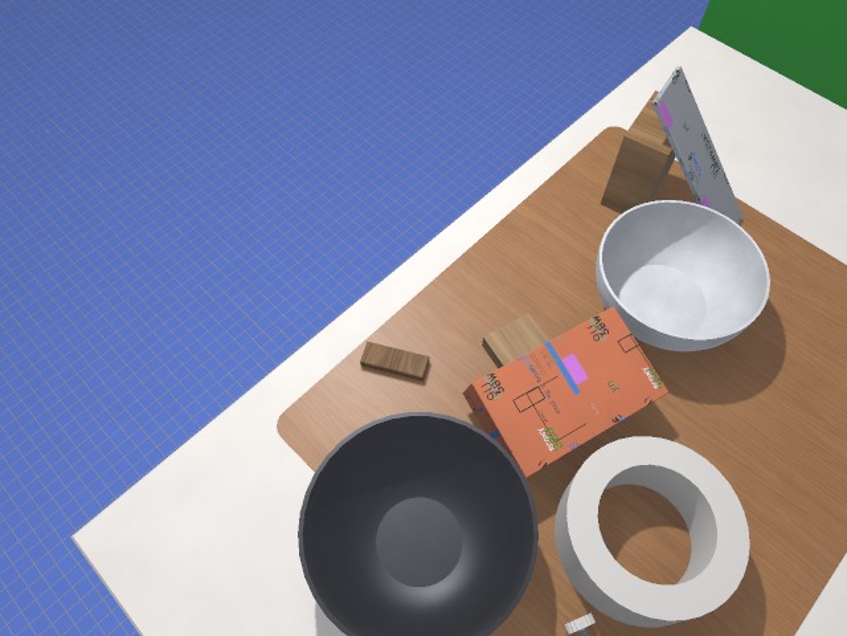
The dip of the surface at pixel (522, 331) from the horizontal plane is 0°.
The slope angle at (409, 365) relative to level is 1°.
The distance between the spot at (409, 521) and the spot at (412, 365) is 121 millimetres.
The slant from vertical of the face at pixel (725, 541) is 90°.
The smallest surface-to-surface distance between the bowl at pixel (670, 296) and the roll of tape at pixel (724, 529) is 78 millimetres.
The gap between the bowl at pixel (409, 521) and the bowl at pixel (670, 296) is 144 millimetres.
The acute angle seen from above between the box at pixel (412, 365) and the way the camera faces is 74°.
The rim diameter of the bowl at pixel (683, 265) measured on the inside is 126 millimetres.
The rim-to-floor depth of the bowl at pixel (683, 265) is 52 millimetres.
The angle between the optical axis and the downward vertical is 30°.
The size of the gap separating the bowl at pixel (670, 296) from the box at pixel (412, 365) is 145 millimetres.
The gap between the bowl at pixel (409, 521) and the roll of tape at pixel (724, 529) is 22 millimetres.
